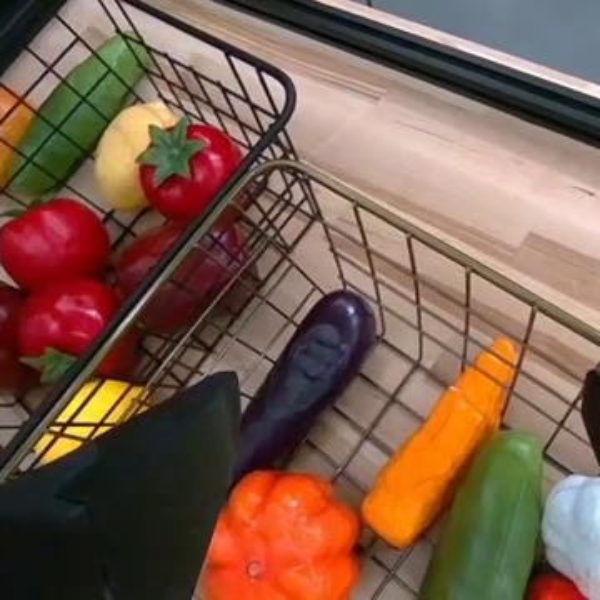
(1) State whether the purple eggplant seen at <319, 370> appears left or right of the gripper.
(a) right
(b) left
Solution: b
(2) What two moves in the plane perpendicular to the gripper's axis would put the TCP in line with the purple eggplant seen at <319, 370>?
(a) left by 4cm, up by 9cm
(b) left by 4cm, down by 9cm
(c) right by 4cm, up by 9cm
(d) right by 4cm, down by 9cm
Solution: b
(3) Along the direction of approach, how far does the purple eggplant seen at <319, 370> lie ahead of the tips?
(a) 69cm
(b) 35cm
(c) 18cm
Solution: c
